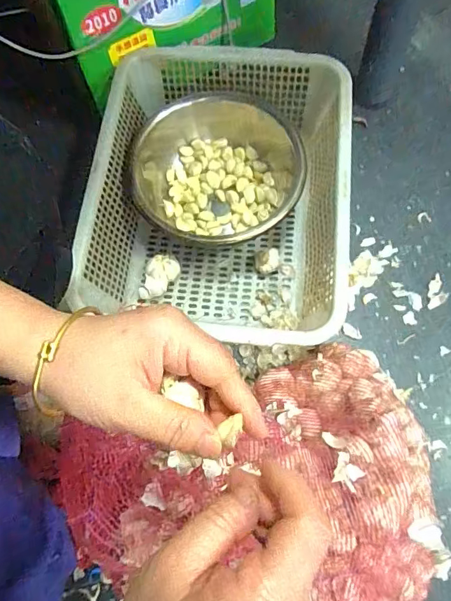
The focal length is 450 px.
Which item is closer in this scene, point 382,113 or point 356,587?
point 356,587

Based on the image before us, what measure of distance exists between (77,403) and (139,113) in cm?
63.8

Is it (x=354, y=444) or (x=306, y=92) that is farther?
(x=306, y=92)

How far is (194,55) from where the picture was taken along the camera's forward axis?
0.73 metres

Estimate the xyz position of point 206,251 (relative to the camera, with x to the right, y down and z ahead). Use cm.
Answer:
(-3.2, -8.2, 75.6)

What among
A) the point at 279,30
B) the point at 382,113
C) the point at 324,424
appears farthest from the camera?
the point at 279,30

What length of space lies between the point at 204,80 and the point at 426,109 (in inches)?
16.44

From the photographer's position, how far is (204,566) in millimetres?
207

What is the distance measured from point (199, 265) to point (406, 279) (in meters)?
0.34

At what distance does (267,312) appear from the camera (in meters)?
0.71

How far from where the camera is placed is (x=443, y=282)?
713 millimetres

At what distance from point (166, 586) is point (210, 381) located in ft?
0.32

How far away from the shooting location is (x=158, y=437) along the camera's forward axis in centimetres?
23.6

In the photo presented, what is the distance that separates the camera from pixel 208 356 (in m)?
0.24

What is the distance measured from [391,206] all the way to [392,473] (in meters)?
0.46

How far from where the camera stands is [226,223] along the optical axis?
765mm

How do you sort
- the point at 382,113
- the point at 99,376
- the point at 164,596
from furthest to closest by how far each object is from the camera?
the point at 382,113
the point at 99,376
the point at 164,596

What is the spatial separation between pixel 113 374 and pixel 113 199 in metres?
0.51

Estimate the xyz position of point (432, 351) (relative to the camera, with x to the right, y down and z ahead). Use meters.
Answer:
(0.316, 0.077, 0.685)

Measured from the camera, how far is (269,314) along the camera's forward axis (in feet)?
2.33

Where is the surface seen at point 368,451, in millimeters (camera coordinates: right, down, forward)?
(163, 172, 512)

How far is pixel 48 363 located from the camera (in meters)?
0.24

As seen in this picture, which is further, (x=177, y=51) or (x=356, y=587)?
(x=177, y=51)
